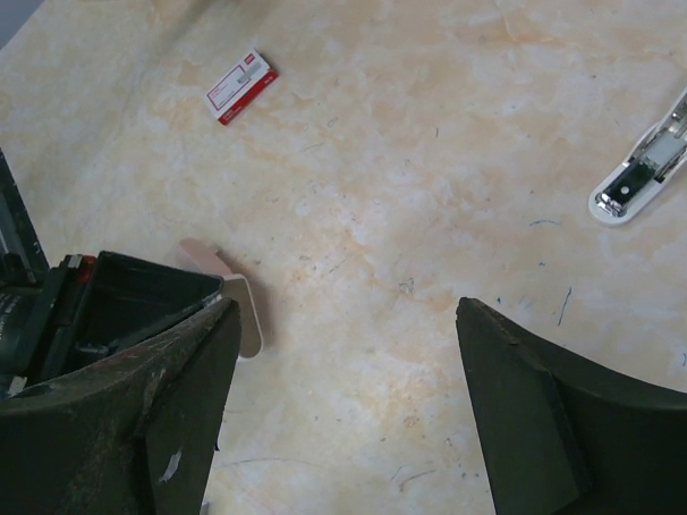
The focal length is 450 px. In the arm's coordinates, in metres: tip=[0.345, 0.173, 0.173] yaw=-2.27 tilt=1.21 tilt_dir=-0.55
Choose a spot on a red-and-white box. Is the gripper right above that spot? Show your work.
Red-and-white box: pixel (253, 73)
Going straight down, the gripper lands at: (438, 346)
Offset right in the image ~ -0.153 m
Offset up in the image ~ 0.245 m
Image right, in the arm's axes = (cos(yaw), sin(yaw)) = (cos(-2.27), sin(-2.27)) = (-0.644, -0.765)
Image up, in the arm's axes = (-sin(yaw), cos(yaw)) = (0.765, -0.644)
Move = offset right * image right + offset up * image up = -0.153 * (-0.644, -0.765) + 0.245 * (0.765, -0.644) = (0.286, -0.041) m
Goal = tip + move = (0.345, 0.173) + (0.286, -0.041) = (0.631, 0.132) m
Distance to move = sqrt(0.286**2 + (-0.041)**2) = 0.289 m
Lined up (within 0.02 m)? 0.289 >= 0.02, so no
